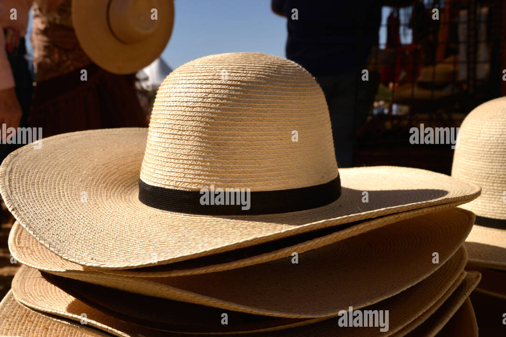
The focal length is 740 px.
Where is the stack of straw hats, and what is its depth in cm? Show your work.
Position in the image: (237, 258)
Opposite edges: (11, 239), (479, 276)
Size in the image = √((479 − 11)² + (276 − 239)²) = 469 px
Physical size ≈ 42.0 cm
Distance = focal length × physical size / size in the image = 740 × 42.0 / 469 = 66.3 cm
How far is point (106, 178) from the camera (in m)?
0.77
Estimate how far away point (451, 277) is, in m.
0.69
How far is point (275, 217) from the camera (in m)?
0.66
